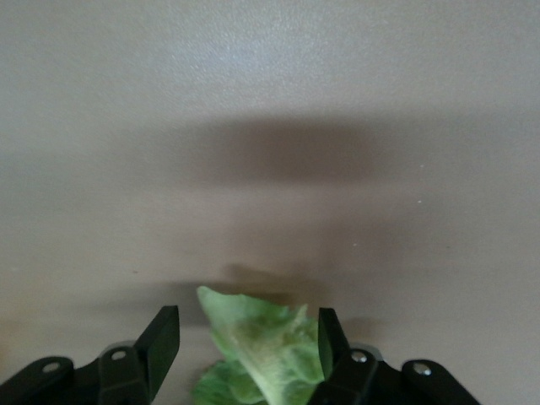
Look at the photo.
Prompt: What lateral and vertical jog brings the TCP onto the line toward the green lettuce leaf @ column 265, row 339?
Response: Right 8 millimetres and down 1 millimetre

